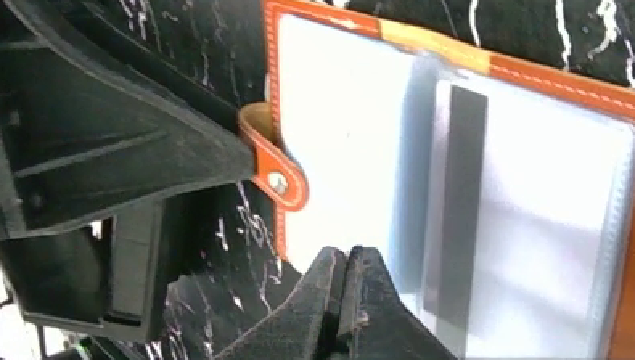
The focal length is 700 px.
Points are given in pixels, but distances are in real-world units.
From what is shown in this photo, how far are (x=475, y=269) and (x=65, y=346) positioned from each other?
1.599 feet

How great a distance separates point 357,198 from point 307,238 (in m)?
0.039

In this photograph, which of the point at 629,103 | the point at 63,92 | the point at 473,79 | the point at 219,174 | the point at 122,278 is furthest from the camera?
the point at 122,278

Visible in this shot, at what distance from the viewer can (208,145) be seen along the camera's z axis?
23.7 centimetres

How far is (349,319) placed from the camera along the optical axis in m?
0.100

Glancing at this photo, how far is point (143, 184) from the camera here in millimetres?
239

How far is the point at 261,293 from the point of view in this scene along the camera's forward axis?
0.318m

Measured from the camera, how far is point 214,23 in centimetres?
28.8

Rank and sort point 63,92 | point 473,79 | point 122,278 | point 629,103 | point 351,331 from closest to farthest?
point 351,331 → point 629,103 → point 473,79 → point 63,92 → point 122,278

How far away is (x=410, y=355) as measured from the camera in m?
0.084

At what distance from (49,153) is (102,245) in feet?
0.542

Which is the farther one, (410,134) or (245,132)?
(245,132)

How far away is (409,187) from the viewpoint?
0.638 ft

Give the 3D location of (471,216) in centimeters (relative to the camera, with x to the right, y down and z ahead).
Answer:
(4.0, 0.9, 17.9)

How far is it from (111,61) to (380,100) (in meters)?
0.085

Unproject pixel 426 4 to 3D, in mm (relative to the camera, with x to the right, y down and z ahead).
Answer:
(30, -48, 188)

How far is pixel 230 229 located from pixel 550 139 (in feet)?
0.660

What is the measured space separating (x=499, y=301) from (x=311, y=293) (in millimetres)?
83

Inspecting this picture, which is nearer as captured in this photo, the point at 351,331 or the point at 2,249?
the point at 351,331

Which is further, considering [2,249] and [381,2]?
[2,249]

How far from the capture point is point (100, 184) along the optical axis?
23.5 centimetres

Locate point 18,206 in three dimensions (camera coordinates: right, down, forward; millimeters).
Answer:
(-91, 8, 222)

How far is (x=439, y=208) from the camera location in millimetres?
189
